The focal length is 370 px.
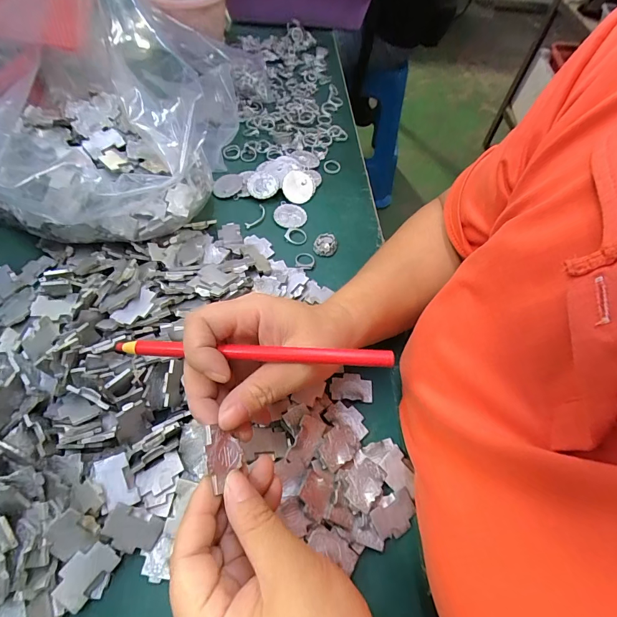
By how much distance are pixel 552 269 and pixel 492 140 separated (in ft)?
5.316

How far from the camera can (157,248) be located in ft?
1.173

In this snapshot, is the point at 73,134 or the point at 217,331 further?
the point at 73,134

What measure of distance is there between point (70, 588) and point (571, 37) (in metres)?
1.692

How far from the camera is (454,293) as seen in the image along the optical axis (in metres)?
0.242

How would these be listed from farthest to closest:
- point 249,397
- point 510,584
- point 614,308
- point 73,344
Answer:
point 73,344
point 249,397
point 510,584
point 614,308

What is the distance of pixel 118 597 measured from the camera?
0.233m

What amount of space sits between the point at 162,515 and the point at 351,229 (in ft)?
1.054

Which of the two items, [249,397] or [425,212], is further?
[425,212]

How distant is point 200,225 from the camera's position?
0.390m

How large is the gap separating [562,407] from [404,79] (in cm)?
110.3

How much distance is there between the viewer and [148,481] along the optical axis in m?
0.259

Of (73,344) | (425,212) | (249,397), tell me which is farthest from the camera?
(425,212)

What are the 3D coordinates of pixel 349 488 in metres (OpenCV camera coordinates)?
(0.029, 0.129, 0.262)

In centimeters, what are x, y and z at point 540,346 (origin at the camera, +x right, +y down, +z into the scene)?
(11.2, 1.9, 17.7)

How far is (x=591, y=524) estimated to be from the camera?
13.4 centimetres

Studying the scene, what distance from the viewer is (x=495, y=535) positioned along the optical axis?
16.7cm

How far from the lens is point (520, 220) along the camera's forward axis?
195 mm

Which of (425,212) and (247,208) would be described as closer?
(425,212)

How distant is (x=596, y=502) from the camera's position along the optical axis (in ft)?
0.440

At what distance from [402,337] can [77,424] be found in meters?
0.263

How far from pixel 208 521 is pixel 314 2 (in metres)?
0.661

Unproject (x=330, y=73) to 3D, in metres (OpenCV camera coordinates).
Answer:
(0.032, -0.351, 0.545)
